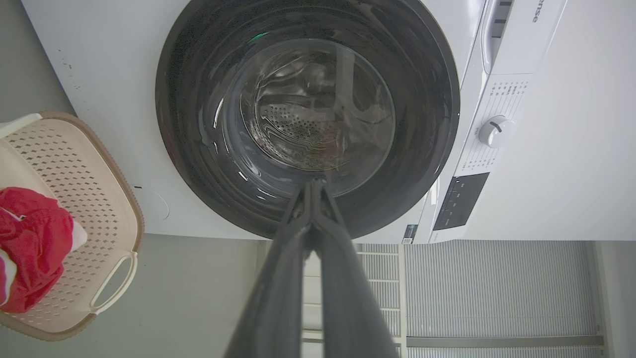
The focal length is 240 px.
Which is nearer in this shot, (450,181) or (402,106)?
(402,106)

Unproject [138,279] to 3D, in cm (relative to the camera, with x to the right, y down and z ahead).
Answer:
(-49.7, 30.4, 66.4)

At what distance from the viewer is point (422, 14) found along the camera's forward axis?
31.8 centimetres

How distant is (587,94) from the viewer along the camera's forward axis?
1.378ft

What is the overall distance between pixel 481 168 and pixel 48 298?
2.671 ft

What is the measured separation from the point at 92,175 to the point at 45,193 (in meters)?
0.097

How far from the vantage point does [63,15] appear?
0.369 metres

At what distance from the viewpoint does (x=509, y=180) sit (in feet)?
1.720

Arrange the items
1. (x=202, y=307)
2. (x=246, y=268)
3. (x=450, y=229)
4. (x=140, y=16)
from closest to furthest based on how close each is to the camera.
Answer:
(x=140, y=16), (x=450, y=229), (x=202, y=307), (x=246, y=268)

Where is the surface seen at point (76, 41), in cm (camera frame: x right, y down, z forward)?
(-40.5, -21.9, 39.0)

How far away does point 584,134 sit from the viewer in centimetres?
46.3

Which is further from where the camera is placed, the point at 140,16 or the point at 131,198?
the point at 131,198

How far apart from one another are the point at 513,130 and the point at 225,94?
0.519m

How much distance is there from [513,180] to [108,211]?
84.4 centimetres

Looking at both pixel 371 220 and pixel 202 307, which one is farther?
pixel 202 307

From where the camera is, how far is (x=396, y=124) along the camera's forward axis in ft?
1.379

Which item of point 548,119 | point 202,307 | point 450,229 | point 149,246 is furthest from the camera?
point 202,307

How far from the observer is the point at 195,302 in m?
0.940

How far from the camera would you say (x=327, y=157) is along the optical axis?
52.9 centimetres

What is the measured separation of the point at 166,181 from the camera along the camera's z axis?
0.537 meters

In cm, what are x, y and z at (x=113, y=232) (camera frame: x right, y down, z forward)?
(-40.4, 12.4, 47.3)

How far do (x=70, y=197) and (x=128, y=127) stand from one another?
169mm

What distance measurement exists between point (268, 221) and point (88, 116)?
1.346 ft
